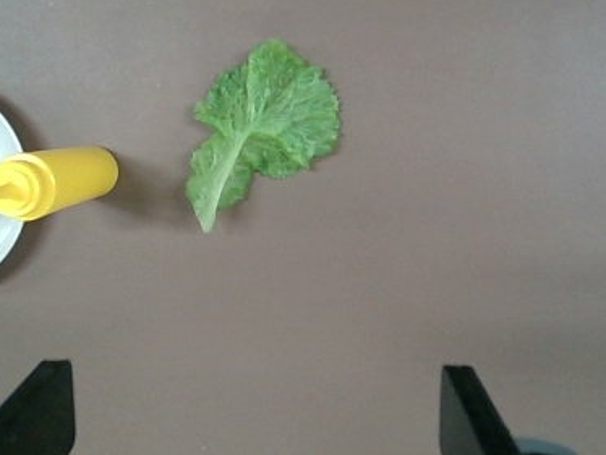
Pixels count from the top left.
To move the view from the yellow squeeze bottle at column 31, row 185 over to the leaf, should the frame pan left or right?
Answer:
right
If this photo were printed on thin paper and held up to a light, would the yellow squeeze bottle at column 31, row 185 look to the right or left of the leaf when seen from the back?
Answer:
right
